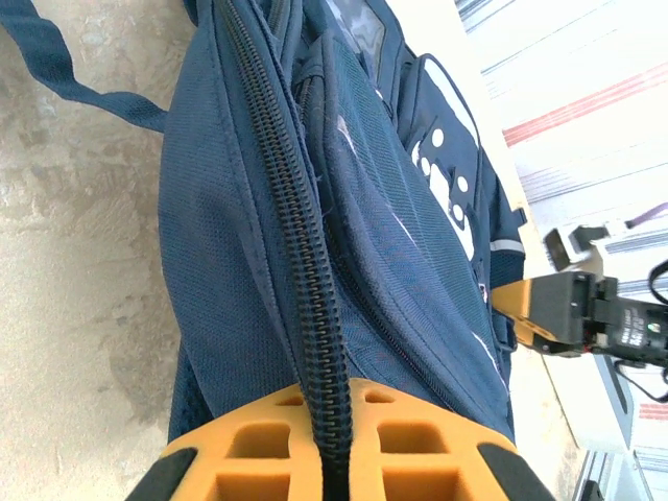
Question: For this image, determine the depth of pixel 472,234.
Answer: 369 millimeters from the camera.

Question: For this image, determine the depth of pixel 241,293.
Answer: 100 millimeters from the camera.

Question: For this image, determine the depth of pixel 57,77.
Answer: 207 millimeters from the camera.

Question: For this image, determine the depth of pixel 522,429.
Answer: 475 millimeters from the camera.

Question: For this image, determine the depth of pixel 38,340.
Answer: 189 millimeters from the camera.

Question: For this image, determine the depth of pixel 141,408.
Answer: 212 millimeters from the camera.

